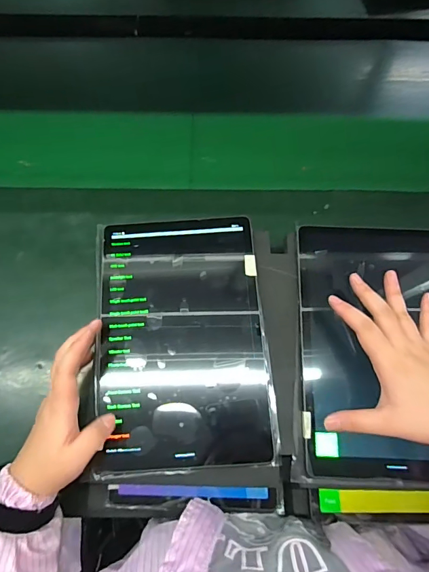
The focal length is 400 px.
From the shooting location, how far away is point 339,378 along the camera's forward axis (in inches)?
16.86

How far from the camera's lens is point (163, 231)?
448mm

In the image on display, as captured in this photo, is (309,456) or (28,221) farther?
(28,221)

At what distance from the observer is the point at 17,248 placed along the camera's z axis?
50.0 cm

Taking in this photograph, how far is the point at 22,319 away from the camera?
1.565 feet

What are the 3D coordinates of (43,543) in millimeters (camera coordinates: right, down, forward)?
(-151, 226, 353)

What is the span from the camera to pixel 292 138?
57.0cm

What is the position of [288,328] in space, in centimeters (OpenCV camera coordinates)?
(7.6, 4.3, 41.1)

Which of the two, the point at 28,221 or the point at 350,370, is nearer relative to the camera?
the point at 350,370

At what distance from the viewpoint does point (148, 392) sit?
0.390 meters

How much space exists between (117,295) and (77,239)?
13.6 centimetres

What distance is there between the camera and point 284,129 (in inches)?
22.58

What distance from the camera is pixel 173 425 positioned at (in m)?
0.379

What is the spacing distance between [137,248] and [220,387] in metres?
0.174

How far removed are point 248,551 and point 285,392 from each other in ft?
0.447

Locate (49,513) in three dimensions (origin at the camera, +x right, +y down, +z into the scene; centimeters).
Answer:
(-15.1, 20.7, 36.5)

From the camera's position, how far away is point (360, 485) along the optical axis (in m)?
0.374

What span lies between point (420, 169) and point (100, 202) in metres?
0.512

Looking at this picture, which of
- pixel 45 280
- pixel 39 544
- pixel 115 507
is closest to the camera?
pixel 39 544

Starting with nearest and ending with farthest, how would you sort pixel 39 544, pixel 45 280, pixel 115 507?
1. pixel 39 544
2. pixel 115 507
3. pixel 45 280

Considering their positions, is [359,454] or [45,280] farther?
[45,280]

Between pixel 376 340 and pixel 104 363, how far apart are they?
0.863 ft

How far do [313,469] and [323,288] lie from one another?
6.92 inches
